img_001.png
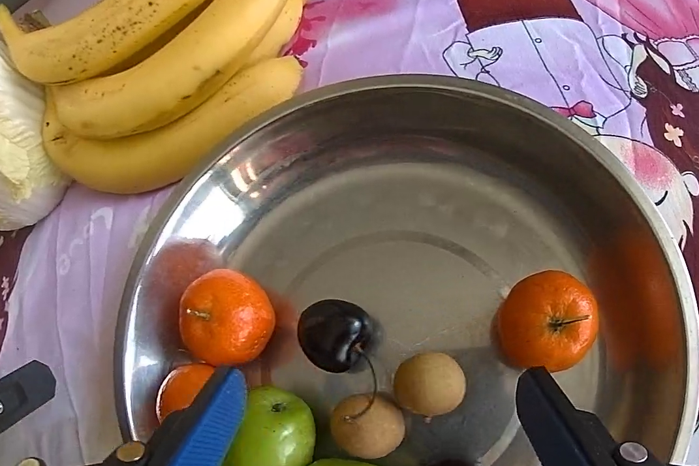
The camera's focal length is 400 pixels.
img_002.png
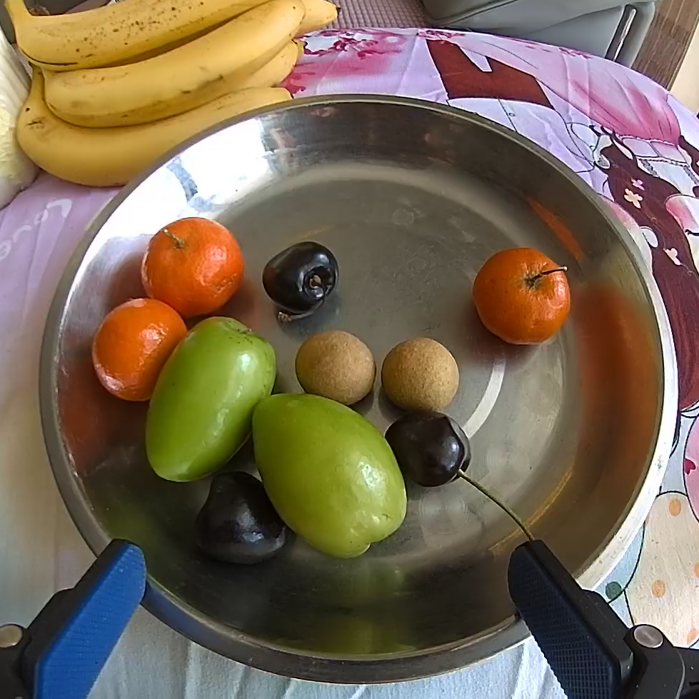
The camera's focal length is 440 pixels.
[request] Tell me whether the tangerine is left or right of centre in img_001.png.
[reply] right
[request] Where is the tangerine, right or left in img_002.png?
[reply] left
